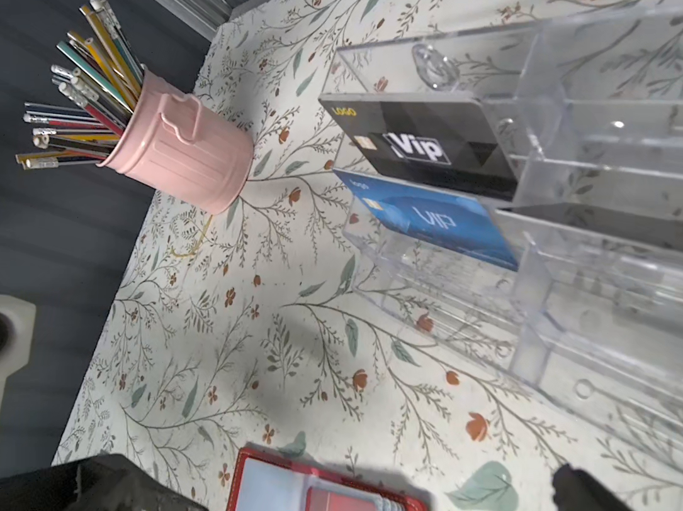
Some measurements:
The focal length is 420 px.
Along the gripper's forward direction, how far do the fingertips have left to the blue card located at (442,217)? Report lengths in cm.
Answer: 9.9 cm
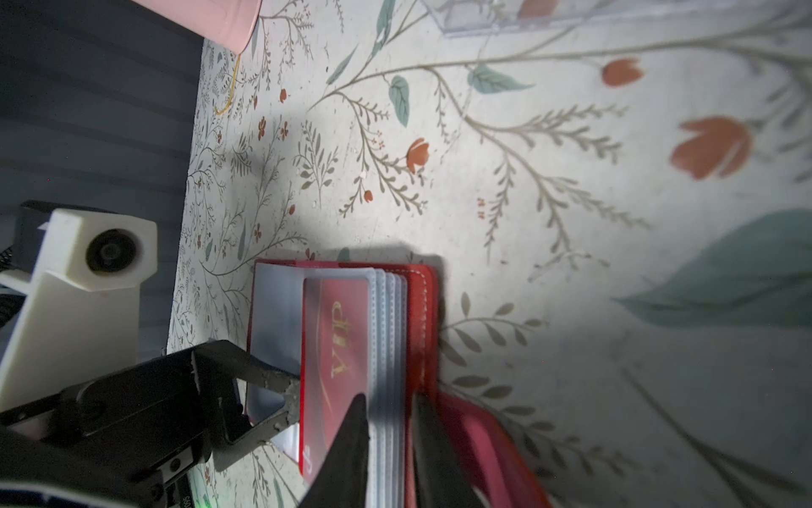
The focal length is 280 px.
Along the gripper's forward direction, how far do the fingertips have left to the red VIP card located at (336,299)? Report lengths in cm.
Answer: 2.4 cm
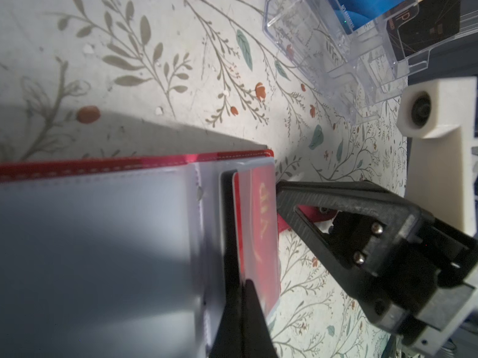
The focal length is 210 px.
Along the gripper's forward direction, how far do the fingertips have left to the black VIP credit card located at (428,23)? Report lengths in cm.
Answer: 17.9 cm
